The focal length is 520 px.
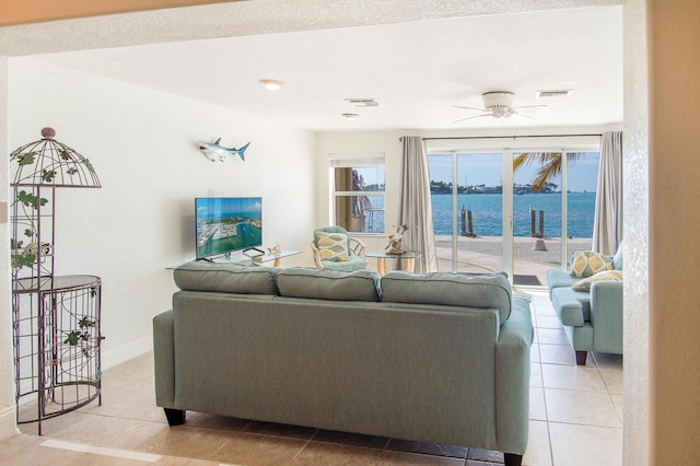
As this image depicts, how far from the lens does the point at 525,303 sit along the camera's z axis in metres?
2.97

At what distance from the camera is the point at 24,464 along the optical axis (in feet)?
7.97

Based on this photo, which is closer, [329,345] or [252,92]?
[329,345]

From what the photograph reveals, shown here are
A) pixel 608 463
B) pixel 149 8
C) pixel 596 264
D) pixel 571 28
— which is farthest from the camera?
pixel 596 264

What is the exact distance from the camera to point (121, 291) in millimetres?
4184

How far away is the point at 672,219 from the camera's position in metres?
1.57

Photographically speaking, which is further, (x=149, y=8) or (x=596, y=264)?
(x=596, y=264)

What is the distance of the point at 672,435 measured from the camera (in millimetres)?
1590

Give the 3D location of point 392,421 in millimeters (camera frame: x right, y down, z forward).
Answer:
(203, 910, 2512)

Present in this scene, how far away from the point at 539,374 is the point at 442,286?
180 centimetres

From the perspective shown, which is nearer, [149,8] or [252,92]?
[149,8]

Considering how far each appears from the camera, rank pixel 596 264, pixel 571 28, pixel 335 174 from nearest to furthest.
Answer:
pixel 571 28
pixel 596 264
pixel 335 174

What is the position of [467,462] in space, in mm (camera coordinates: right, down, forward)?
(565, 1100, 2502)

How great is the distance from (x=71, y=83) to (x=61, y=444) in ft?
8.10

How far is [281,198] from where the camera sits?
686cm

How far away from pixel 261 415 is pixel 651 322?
6.27 feet

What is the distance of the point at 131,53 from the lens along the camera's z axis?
3.41 meters

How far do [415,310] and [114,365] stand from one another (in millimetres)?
2759

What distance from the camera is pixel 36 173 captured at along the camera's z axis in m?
3.47

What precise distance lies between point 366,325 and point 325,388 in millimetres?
396

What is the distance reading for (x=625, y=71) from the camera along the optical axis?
1.87 meters

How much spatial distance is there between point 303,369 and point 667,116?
1.90 m

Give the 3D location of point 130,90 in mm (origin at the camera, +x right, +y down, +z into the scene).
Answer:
(-1797, -1170, 4270)
